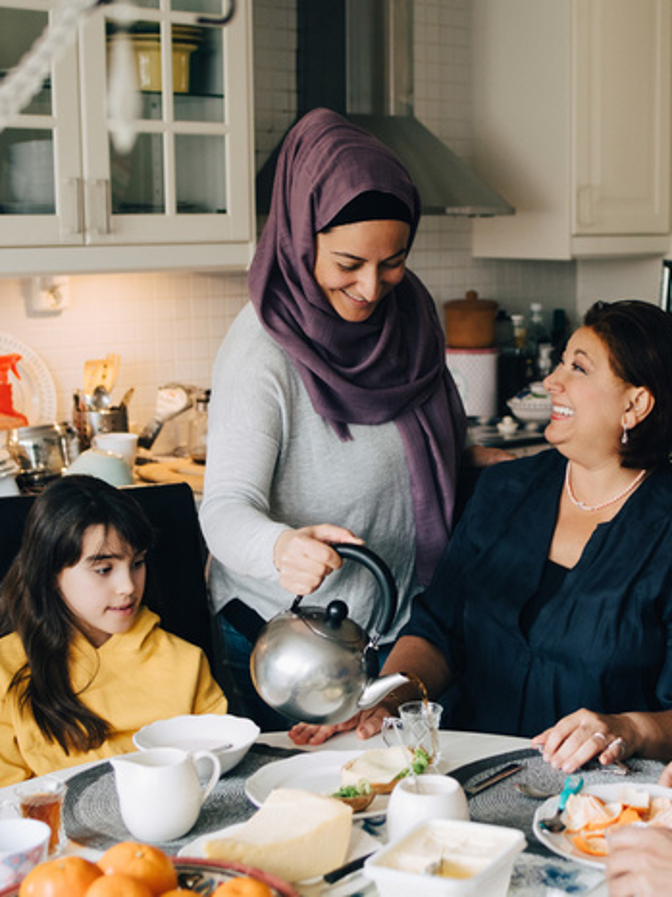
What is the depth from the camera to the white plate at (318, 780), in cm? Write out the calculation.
Opposite edges: (251, 802), (385, 798)
Physical span parallel to the image plane ≈ 15.7 cm
Span in the image = √((385 − 251)² + (802 − 798)²) = 134 px
Focal length ≈ 1320 px
Depth = focal length × physical span / span in the image = 1320 × 15.7 / 134 = 154.7 cm
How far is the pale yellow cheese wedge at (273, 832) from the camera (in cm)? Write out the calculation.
Opposite edges: (215, 837), (337, 867)
Physical span parallel to the image plane ≈ 12.6 cm
Span in the image = √((337 − 215)² + (867 − 837)²) = 126 px
Depth = focal length × physical span / span in the image = 1320 × 12.6 / 126 = 132.0 cm
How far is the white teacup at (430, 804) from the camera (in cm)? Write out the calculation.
Opposite edges: (386, 809), (469, 809)
Physical span parallel to the image plane ≈ 8.6 cm
Span in the image = 469 − 386 = 83 px
Depth = focal length × physical span / span in the image = 1320 × 8.6 / 83 = 136.8 cm
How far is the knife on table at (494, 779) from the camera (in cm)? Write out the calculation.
Opposite edges: (465, 793), (521, 763)
Physical span parallel to the image plane ≈ 7.5 cm
Span in the image = √((521 − 465)² + (793 − 763)²) = 64 px
Depth = focal length × physical span / span in the image = 1320 × 7.5 / 64 = 154.7 cm
